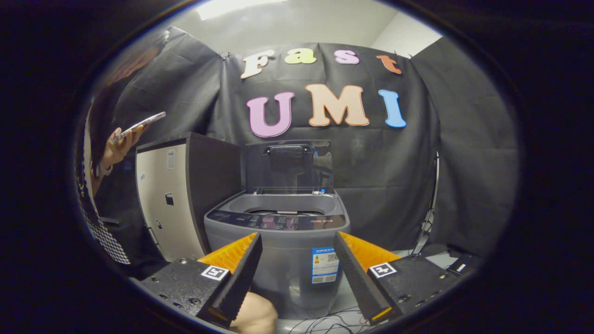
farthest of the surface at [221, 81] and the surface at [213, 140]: The surface at [221, 81]
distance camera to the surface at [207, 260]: 8.0 centimetres
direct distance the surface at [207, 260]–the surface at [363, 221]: 84.2 centimetres
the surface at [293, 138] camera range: 77.0 centimetres
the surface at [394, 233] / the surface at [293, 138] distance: 90.0 centimetres
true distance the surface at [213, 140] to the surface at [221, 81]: 77.0 centimetres
